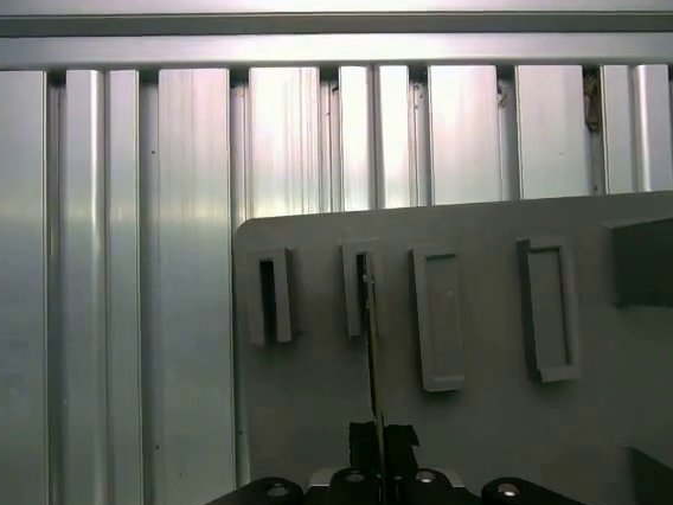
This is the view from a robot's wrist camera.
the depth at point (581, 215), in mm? Its depth is about 198 millimeters.
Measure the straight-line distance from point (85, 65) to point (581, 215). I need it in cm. Roughly 22.5 centimeters in a straight line.
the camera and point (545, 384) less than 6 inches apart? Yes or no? No
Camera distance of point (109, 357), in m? I'd estimate 0.203 meters.
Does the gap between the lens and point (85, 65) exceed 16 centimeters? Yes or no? Yes
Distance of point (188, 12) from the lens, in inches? About 8.2 inches from the camera.
